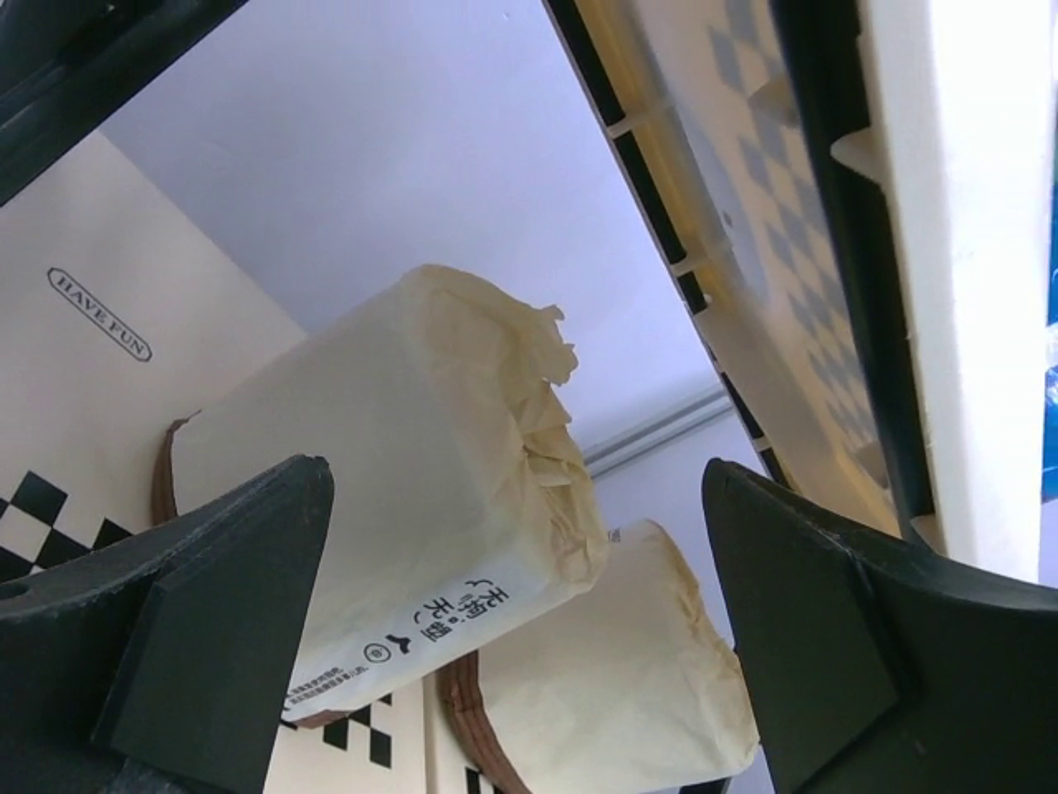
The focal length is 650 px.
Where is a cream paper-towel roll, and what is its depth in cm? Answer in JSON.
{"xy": [468, 530], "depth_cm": 18.7}
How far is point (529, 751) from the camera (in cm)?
28.1
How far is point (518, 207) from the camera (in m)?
0.488
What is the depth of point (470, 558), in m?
0.188
